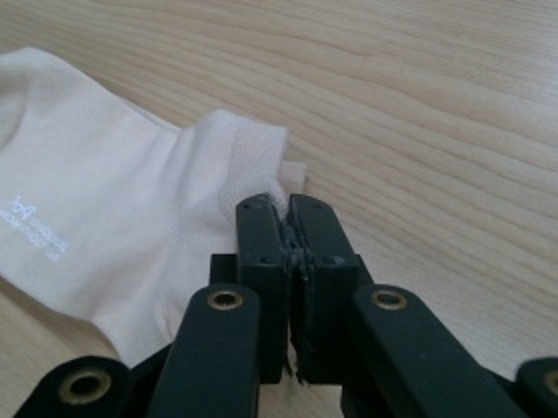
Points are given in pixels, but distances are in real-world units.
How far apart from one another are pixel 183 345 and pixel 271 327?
2.2 centimetres

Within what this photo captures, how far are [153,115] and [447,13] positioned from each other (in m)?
0.147

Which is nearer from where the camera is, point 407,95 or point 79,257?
point 79,257

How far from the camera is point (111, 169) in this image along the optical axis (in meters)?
0.166

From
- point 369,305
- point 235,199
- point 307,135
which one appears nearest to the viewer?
point 369,305

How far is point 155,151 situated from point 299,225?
0.096 metres

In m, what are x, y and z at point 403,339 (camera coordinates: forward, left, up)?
(0.064, -0.018, -0.019)

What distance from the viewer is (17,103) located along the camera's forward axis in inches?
6.75

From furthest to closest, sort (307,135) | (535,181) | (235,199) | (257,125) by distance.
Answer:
(307,135)
(535,181)
(257,125)
(235,199)

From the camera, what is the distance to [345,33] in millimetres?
214

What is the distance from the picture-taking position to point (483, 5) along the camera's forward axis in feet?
0.698

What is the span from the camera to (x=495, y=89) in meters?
0.185

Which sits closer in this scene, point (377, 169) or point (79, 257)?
point (79, 257)

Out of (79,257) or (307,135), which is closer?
(79,257)

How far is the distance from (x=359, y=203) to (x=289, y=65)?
3.24 inches

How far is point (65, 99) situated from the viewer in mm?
176

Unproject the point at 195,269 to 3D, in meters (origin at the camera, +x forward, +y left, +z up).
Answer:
(0.113, 0.022, -0.016)

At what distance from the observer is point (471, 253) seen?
14.9cm

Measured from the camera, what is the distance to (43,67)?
173mm

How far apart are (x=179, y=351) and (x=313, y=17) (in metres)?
0.204

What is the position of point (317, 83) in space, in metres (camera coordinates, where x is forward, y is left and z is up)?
(0.198, -0.017, 0.057)

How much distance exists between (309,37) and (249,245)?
16.2 centimetres

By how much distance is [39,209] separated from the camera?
0.517ft
